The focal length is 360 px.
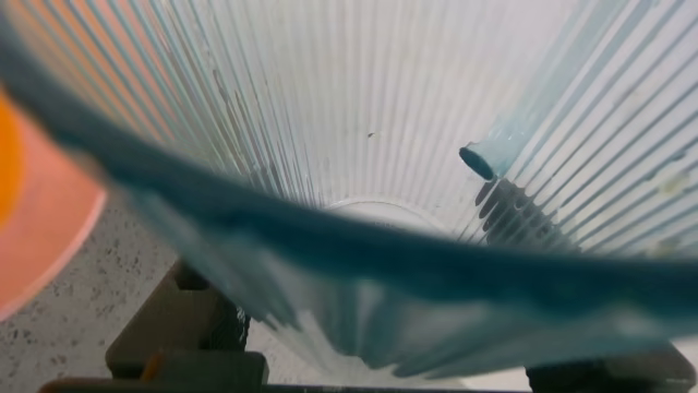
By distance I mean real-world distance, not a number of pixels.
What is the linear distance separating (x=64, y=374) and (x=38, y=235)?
0.09 meters

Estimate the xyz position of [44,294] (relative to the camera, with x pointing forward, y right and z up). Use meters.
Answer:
(0.158, -0.136, -0.042)

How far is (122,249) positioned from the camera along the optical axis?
195 mm

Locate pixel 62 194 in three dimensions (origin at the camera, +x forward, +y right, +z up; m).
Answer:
(0.122, -0.099, 0.002)

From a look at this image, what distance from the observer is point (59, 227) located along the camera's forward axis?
11.3 cm

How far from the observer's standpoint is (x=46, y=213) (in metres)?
0.12

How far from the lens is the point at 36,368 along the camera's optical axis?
0.15m

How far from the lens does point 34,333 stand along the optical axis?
5.97 inches

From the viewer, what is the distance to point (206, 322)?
73 millimetres

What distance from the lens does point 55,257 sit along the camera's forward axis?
0.10 metres

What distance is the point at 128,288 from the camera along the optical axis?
192 millimetres

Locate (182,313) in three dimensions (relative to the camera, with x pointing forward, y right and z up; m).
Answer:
(0.073, -0.034, -0.024)

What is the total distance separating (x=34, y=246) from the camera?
0.361ft
